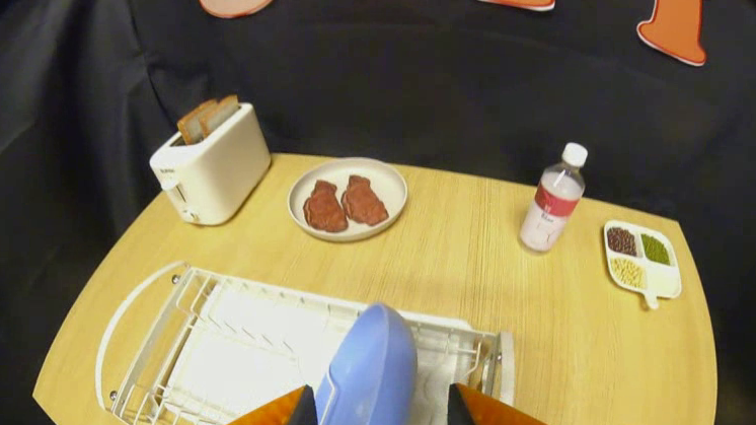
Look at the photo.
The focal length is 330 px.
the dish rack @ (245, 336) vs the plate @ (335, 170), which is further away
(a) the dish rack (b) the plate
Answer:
b
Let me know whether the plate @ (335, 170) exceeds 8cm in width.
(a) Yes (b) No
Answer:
a
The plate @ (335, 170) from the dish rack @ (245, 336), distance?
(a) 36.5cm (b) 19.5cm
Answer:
a
